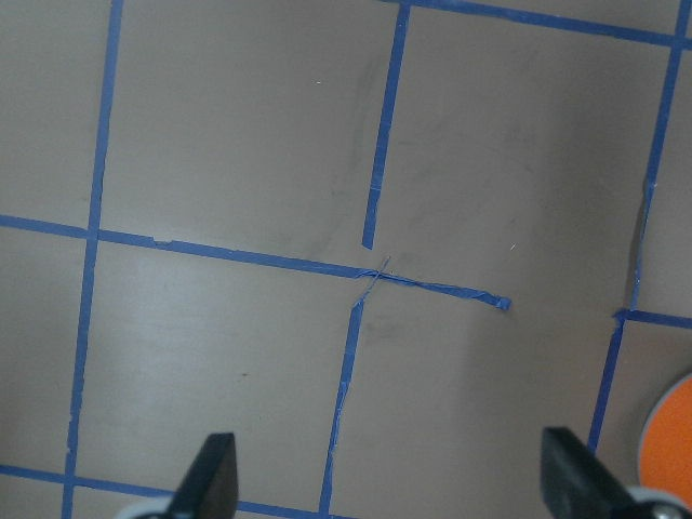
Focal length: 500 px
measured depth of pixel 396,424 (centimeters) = 46.5
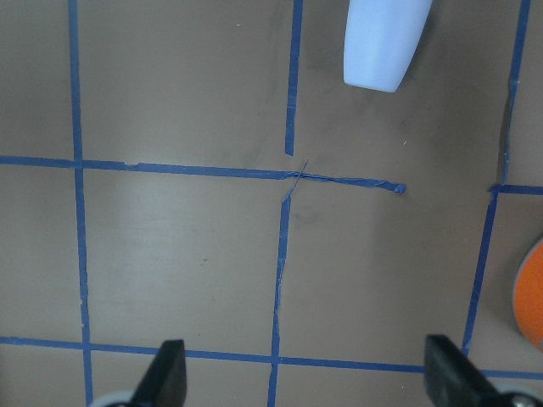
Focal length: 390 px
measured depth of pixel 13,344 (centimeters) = 51.0
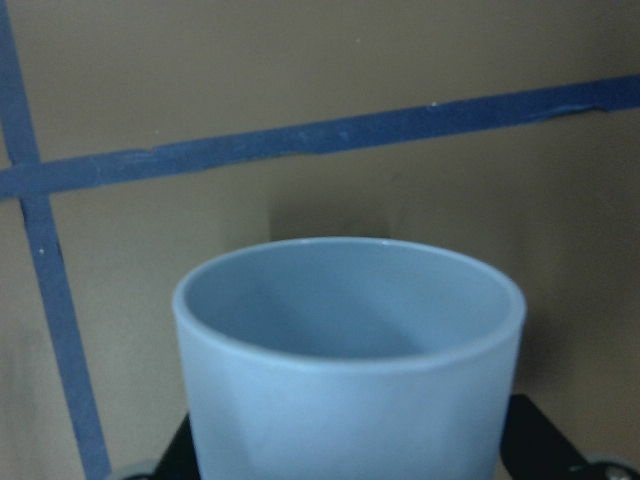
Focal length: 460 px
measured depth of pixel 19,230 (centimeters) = 15.2
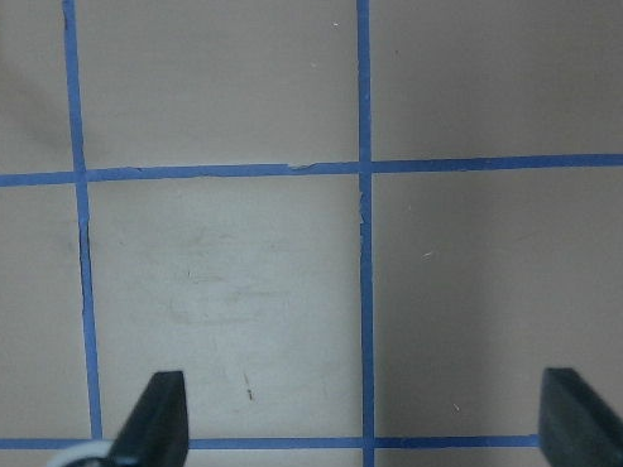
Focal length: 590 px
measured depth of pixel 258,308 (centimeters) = 50.3
